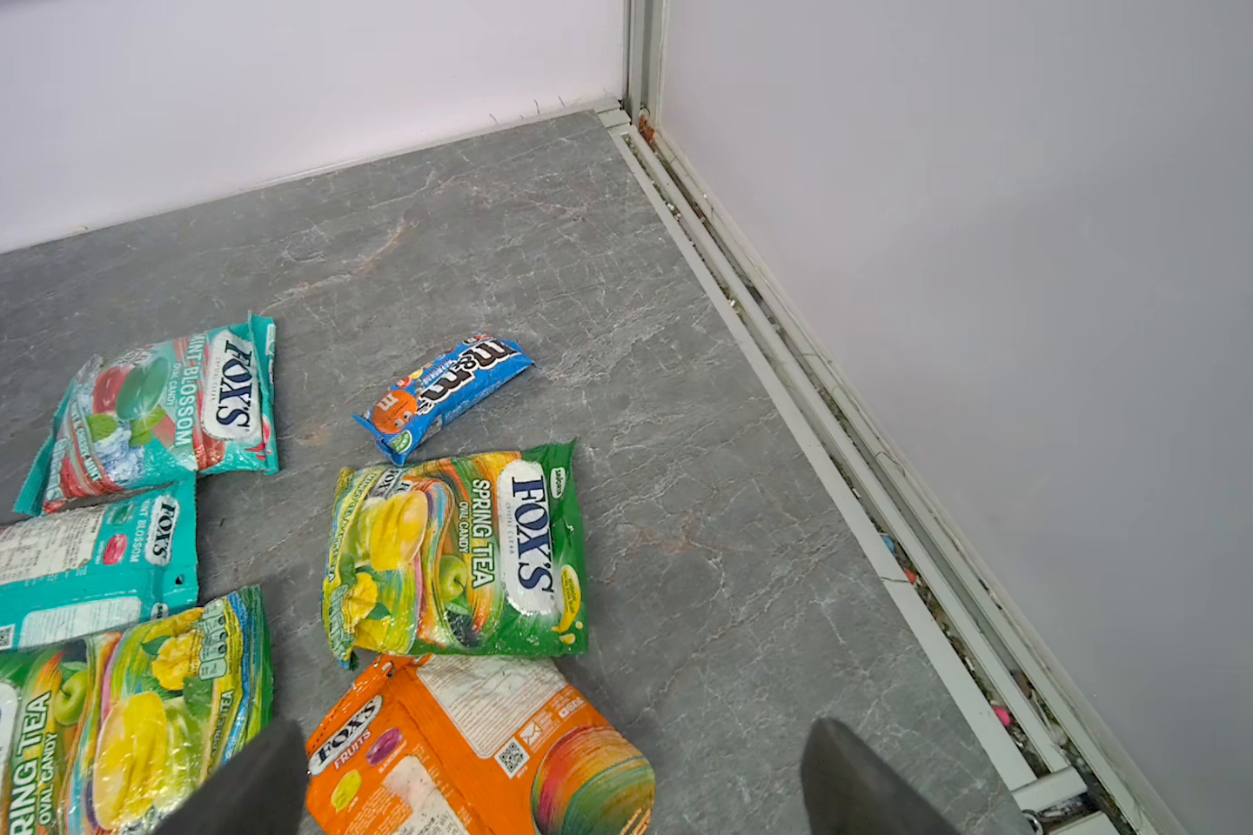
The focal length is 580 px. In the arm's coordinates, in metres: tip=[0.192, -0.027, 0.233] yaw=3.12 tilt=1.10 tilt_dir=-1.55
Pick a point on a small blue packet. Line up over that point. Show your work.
Small blue packet: at (430, 397)
Going straight down, the gripper lands at: (583, 829)
Error right in the image: about -0.090 m
Error up in the image: about 0.224 m
Image right, in the arm's axes = (cos(yaw), sin(yaw)) = (cos(3.12), sin(3.12)) = (-1.000, 0.022)
Image up, in the arm's axes = (-sin(yaw), cos(yaw)) = (-0.022, -1.000)
Move = error right * image right + error up * image up = -0.090 * (-1.000, 0.022) + 0.224 * (-0.022, -1.000) = (0.085, -0.226) m
Goal = tip + move = (0.192, -0.027) + (0.085, -0.226) = (0.277, -0.253) m
Distance to move = sqrt(0.085^2 + (-0.226)^2) = 0.241 m
Lined up to begin with (within 0.02 m)? 0.241 >= 0.02, so no
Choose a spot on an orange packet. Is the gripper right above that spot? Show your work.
Orange packet: at (482, 792)
Going straight down, the gripper lands at: (583, 829)
Error right in the image: about -0.043 m
Error up in the image: about 0.013 m
Image right, in the arm's axes = (cos(yaw), sin(yaw)) = (cos(3.12), sin(3.12)) = (-1.000, 0.022)
Image up, in the arm's axes = (-sin(yaw), cos(yaw)) = (-0.022, -1.000)
Move = error right * image right + error up * image up = -0.043 * (-1.000, 0.022) + 0.013 * (-0.022, -1.000) = (0.043, -0.014) m
Goal = tip + move = (0.192, -0.027) + (0.043, -0.014) = (0.235, -0.041) m
Distance to move = sqrt(0.043^2 + (-0.014)^2) = 0.045 m
Lined up (within 0.02 m)? 0.045 >= 0.02, so no
